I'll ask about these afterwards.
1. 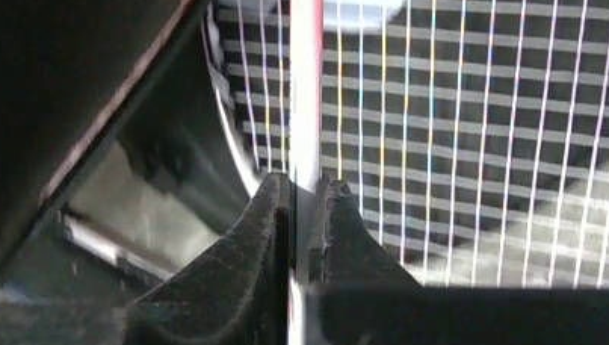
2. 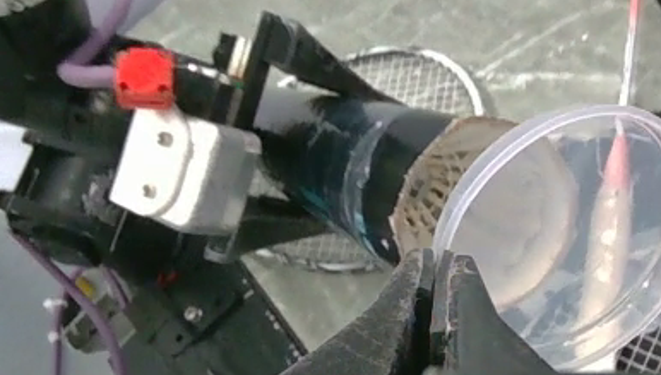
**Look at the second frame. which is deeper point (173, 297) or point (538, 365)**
point (173, 297)

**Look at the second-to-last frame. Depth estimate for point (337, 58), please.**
approximately 23.6 cm

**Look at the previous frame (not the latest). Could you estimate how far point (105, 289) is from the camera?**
approximately 33.9 cm

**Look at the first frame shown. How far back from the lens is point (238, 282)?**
approximately 8.7 cm

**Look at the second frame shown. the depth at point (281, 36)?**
approximately 33.5 cm

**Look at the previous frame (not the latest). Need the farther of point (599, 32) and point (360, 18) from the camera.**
point (360, 18)

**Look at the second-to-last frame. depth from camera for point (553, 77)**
approximately 20.7 cm

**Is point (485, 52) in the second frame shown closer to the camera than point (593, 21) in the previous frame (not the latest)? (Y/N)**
N

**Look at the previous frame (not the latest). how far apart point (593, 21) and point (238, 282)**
approximately 15.9 cm

